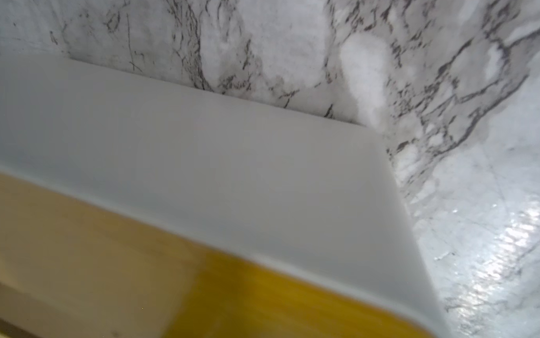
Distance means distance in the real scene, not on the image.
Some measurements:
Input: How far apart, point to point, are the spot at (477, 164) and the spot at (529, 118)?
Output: About 22 millimeters.
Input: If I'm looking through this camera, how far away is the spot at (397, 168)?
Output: About 124 millimeters.
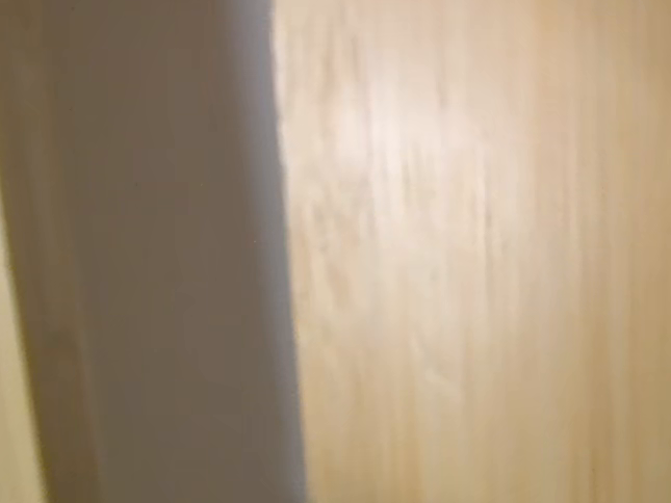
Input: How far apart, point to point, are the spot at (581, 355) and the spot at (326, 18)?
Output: About 36 millimeters.
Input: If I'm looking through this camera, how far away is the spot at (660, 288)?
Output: About 57 millimeters.
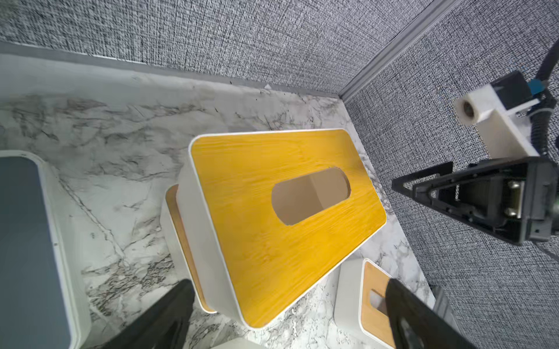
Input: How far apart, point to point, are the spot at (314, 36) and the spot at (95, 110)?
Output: About 457 millimeters.
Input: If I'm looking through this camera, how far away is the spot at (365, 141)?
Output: About 738 millimeters.
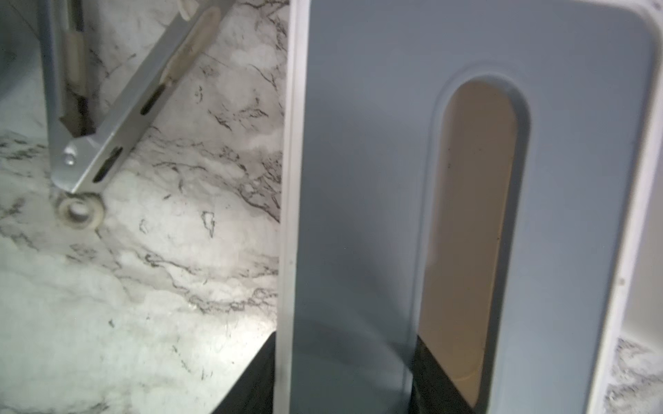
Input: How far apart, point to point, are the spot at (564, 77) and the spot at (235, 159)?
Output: About 154 millimeters.
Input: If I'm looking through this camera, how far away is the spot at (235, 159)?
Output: About 146 millimeters.
